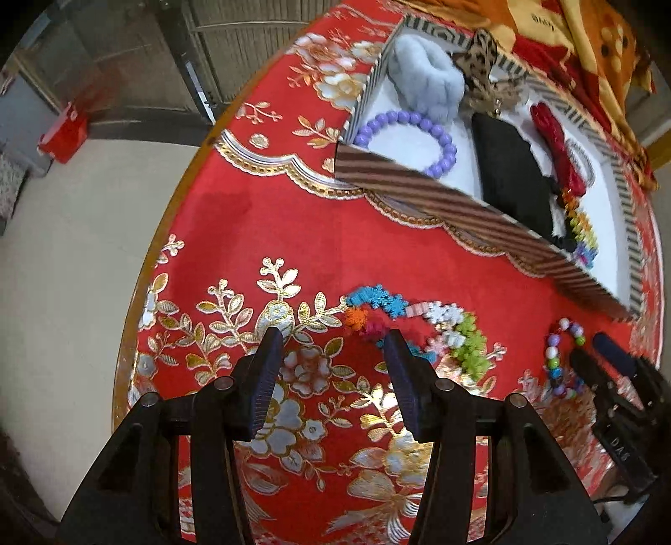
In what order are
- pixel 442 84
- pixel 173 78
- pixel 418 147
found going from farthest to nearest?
pixel 173 78, pixel 418 147, pixel 442 84

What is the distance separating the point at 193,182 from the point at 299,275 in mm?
85

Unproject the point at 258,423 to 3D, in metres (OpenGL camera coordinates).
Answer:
(-0.025, -0.050, -0.073)

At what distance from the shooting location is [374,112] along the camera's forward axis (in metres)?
0.158

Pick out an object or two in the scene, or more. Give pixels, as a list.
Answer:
- snowflake bracelet (420, 323)

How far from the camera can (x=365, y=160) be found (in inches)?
4.69

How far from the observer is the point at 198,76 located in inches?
29.64

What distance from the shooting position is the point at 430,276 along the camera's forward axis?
0.142 metres

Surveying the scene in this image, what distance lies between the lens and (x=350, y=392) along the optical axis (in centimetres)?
12.9

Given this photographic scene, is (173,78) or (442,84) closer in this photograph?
(442,84)

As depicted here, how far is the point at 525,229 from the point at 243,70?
3.581 feet

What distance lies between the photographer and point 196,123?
3.386 feet

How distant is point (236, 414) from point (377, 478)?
4.39 inches

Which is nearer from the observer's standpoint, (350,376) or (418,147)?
(350,376)

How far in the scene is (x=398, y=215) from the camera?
0.483 ft

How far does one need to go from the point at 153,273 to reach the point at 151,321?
2.7 cm

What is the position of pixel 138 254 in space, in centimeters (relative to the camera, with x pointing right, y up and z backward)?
(-89.9, 9.3, -95.5)

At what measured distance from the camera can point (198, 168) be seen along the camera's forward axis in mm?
134
